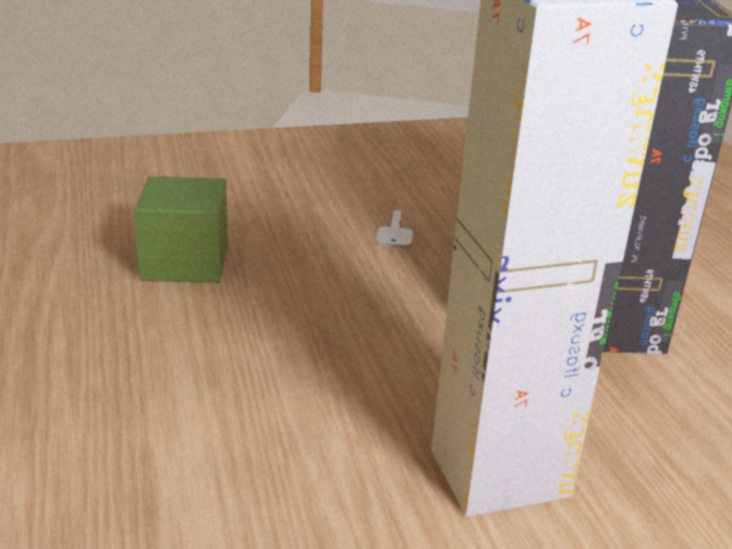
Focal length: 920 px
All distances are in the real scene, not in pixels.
| est. distance pixel (665, 266) to pixel (577, 39) | 196 millimetres |
| farther from lens, pixel (577, 39) or the key located at (394, 234) | The key located at (394, 234) |
| closer to viewer the block located at (182, 229) vs the box located at (541, 236) | The box |
| measured distance the box located at (541, 236) to the block located at (182, 229) | 238 millimetres |
